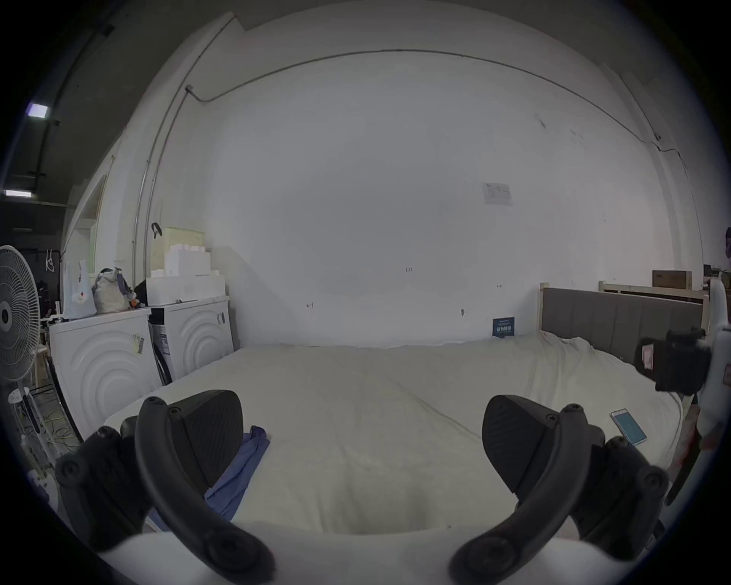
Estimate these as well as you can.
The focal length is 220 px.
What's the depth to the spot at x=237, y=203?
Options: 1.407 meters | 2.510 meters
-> 1.407 meters
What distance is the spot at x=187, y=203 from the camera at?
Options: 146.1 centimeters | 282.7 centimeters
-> 146.1 centimeters
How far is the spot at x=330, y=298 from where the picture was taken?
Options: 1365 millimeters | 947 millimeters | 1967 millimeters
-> 1365 millimeters
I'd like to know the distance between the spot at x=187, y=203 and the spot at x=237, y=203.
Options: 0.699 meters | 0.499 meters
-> 0.699 meters
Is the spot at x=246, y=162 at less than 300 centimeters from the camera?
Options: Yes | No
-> Yes
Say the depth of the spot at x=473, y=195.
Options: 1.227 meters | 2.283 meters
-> 1.227 meters
